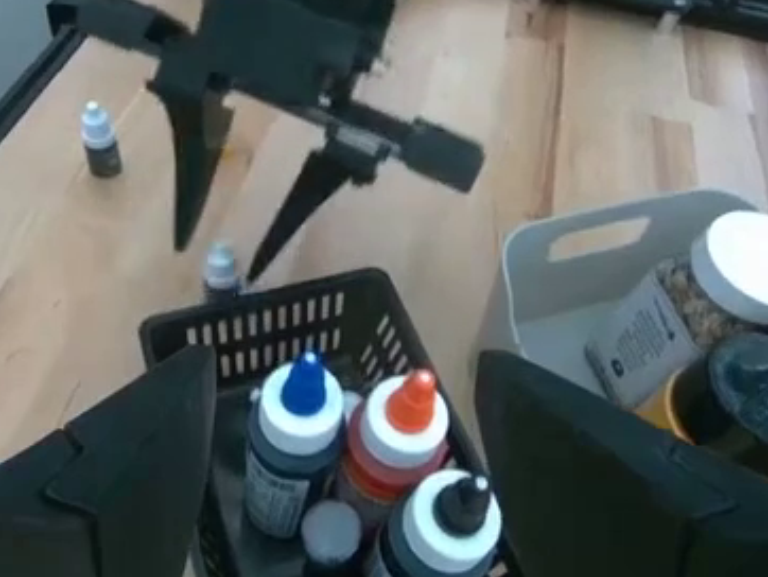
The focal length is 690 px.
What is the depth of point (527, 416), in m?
0.09
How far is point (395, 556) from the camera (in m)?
0.22
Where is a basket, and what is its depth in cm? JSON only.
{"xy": [336, 315], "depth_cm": 31.9}
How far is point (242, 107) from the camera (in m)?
0.45
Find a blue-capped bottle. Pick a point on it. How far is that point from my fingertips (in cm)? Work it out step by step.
Where the fingertips would meet: pixel (362, 372), depth ≈ 10.9 cm
Blue-capped bottle: pixel (293, 440), depth ≈ 22.3 cm
Forward = object depth - fingertip depth = 22.3 - 10.9 = 11.4 cm
Right of the fingertips ≈ -1.1 cm
Down from the fingertips ≈ 4.1 cm
Total distance = sqrt(forward^2 + right^2 + down^2) = sqrt(11.4^2 + (-1.1)^2 + 4.1^2) = 12.2 cm
